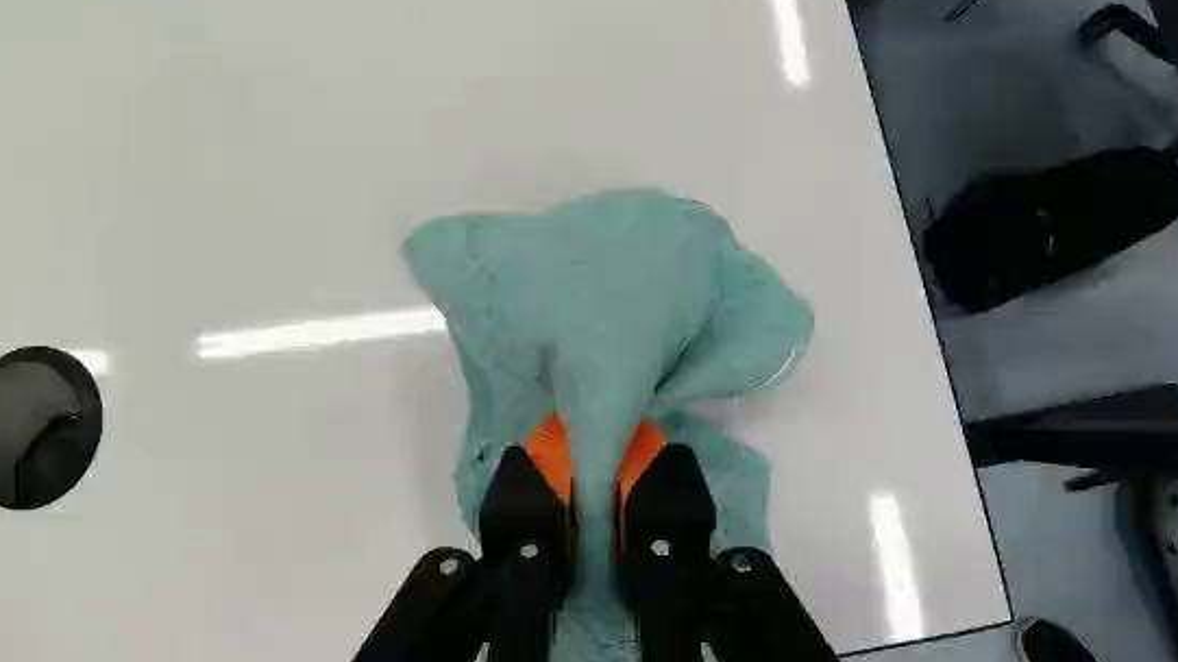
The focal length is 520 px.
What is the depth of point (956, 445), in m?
0.275
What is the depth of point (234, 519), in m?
0.274
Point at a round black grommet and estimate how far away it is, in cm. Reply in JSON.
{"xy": [31, 430], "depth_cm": 28.0}
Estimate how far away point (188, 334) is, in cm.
28.8
